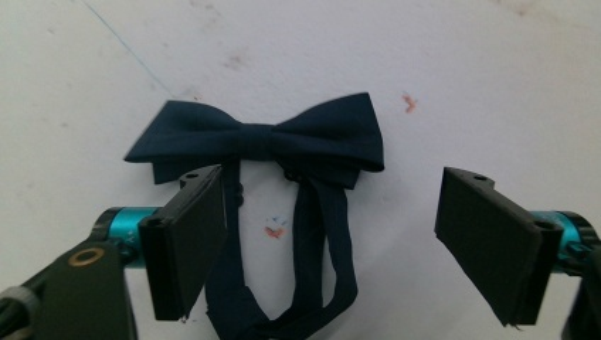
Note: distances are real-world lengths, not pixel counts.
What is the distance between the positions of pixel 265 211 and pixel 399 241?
0.215ft

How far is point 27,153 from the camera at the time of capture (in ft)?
0.616

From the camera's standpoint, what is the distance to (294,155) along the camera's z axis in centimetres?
15.0

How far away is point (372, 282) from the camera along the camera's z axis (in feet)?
0.451

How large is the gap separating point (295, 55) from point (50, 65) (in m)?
0.174

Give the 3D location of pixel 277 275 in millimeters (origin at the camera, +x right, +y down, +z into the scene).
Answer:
(-11, 49, 144)

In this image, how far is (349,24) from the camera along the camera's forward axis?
0.633 feet

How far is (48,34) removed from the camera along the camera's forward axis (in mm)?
225

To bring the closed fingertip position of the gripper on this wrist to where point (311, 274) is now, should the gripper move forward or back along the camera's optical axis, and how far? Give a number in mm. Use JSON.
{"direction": "forward", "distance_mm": 24}

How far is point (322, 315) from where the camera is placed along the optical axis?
0.424ft

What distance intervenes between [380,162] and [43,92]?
22.4cm

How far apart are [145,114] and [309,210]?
11.9 centimetres

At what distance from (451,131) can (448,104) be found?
0.053 feet

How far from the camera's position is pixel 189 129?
16.3 centimetres

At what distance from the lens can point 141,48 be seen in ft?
0.684

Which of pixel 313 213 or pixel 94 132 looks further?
pixel 94 132

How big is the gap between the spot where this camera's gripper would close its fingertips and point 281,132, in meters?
0.049

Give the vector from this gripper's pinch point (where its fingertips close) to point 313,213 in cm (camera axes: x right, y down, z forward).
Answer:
(-0.3, 1.3, 3.6)

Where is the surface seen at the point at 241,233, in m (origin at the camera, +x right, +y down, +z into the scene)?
(-0.029, 0.031, 0.153)

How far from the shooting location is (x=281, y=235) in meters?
0.150

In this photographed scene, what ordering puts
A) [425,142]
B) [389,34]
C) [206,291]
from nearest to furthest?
[206,291], [425,142], [389,34]

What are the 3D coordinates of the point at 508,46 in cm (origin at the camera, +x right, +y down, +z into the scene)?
(11.8, -7.0, 17.3)

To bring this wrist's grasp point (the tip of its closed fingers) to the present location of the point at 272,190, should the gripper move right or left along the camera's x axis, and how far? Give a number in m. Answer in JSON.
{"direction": "left", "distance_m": 0.024}

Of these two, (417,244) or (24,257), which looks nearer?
(417,244)

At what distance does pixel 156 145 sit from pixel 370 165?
106 millimetres

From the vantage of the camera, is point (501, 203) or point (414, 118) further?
point (414, 118)

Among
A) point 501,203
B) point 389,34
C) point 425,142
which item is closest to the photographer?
point 501,203
